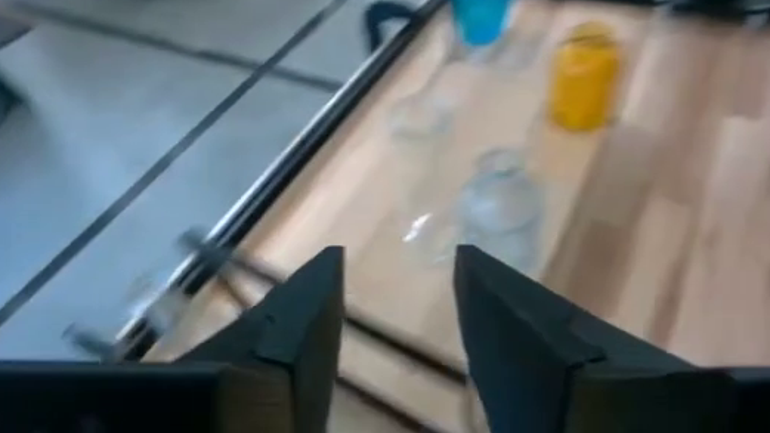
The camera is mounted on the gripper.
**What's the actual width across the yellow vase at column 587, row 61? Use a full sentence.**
Measured across, the yellow vase at column 587, row 61 comes to 2.3 inches.

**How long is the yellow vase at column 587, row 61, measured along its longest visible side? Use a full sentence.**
The span of the yellow vase at column 587, row 61 along its longest direction is 4.1 inches.

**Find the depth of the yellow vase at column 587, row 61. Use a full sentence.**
From the lens, the yellow vase at column 587, row 61 is about 17.2 inches away.

